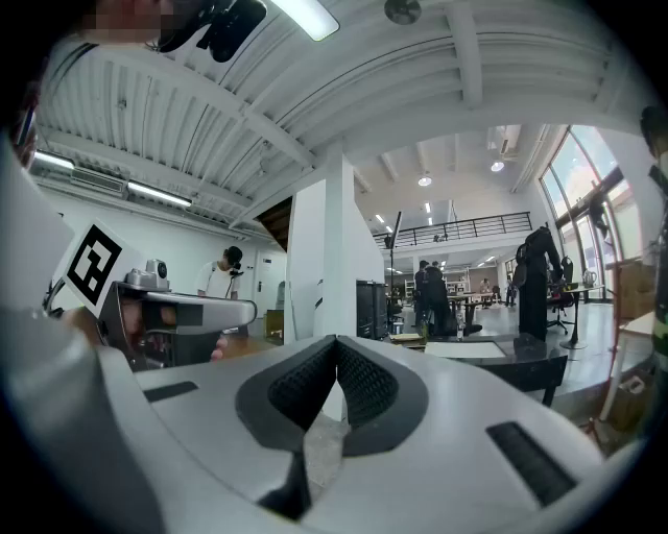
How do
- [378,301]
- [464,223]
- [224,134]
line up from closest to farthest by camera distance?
[224,134] → [378,301] → [464,223]

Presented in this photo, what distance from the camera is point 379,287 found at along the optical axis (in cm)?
259.4

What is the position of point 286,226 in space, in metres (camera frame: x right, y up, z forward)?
(-1.103, 0.817, 3.375)

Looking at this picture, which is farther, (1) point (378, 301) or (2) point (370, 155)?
(1) point (378, 301)

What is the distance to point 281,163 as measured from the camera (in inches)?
78.56

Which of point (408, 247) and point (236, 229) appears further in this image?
point (408, 247)

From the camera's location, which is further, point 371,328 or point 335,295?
point 371,328

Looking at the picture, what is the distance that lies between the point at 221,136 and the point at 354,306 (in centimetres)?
266.2

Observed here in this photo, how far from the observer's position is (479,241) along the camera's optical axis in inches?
187.19

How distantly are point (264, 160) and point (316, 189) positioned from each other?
3.185 ft

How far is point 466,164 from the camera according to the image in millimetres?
4541

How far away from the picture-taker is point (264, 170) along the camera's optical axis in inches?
81.91

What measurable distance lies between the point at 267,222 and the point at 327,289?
2746 mm

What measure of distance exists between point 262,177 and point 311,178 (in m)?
0.938

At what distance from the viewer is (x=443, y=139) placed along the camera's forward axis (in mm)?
3937

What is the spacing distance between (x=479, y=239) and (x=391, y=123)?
6004 mm

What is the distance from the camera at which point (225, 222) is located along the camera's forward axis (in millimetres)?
3767

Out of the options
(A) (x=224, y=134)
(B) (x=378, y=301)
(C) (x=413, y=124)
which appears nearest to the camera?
(C) (x=413, y=124)

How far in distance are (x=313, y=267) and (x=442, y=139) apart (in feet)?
19.896

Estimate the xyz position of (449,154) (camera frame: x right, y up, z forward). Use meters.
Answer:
(4.241, 4.086, 4.483)

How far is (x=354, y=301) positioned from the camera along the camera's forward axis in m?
1.457

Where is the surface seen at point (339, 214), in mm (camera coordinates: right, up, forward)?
(33, 461, 1441)

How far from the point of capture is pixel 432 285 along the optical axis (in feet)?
5.467
